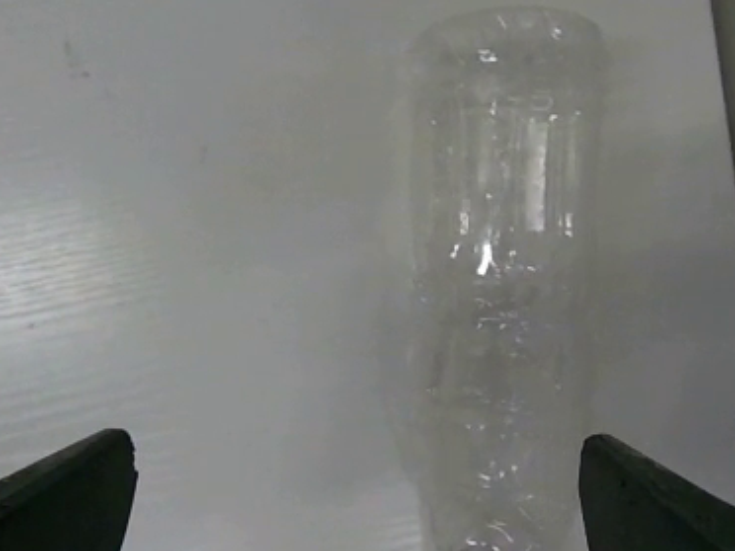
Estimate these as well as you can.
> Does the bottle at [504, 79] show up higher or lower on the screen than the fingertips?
higher
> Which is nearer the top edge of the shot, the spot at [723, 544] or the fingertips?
the fingertips
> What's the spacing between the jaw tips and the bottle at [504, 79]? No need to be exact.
0.18 m
